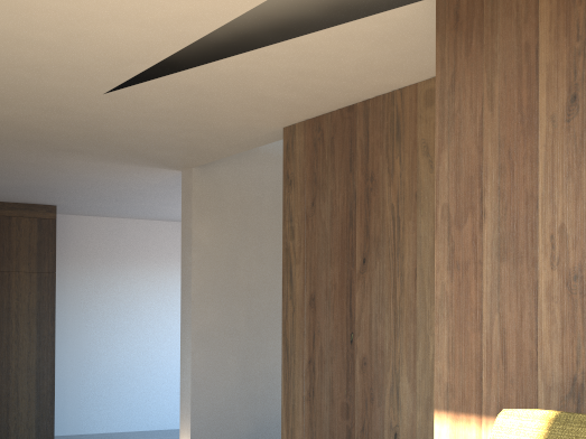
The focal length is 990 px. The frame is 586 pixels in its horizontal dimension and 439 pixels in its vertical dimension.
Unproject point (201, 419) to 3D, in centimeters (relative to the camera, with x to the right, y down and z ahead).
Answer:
(-78, 170, 840)

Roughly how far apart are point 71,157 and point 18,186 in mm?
1976

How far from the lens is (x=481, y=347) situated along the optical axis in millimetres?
3660

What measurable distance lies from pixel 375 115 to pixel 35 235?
6432 mm

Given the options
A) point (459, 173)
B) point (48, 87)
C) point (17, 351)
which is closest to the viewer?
point (459, 173)

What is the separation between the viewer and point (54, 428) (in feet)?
36.6

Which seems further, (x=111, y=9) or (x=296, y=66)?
(x=296, y=66)

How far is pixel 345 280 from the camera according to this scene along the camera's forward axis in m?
6.01

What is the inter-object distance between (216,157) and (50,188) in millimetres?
2674

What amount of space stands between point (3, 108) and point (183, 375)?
3.11 metres

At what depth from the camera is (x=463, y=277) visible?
3.78m

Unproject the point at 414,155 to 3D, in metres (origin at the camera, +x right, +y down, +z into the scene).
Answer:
(0.67, -0.35, 5.48)

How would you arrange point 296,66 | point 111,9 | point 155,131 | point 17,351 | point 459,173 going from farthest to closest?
1. point 17,351
2. point 155,131
3. point 296,66
4. point 111,9
5. point 459,173

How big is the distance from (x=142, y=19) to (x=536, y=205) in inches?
78.6

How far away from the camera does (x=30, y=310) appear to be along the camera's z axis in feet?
36.6

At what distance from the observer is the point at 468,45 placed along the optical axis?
385 cm

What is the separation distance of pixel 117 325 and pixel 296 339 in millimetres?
6485

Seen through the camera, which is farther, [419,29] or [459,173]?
[419,29]

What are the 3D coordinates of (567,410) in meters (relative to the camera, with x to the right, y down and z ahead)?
(0.92, 0.64, 3.25)

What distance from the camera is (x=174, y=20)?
14.7ft

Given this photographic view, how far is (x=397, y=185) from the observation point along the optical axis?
560cm

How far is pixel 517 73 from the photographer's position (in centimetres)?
360

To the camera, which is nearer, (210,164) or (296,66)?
(296,66)
